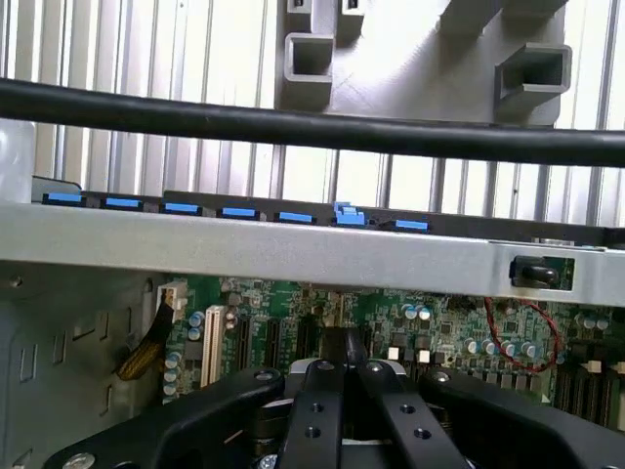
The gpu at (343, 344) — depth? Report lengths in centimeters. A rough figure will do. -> 14
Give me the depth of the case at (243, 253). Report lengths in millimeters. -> 112
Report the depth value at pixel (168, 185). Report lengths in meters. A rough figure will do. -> 0.28
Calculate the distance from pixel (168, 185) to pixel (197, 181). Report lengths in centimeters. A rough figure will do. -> 2
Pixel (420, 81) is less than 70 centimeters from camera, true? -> yes
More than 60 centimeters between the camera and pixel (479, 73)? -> no
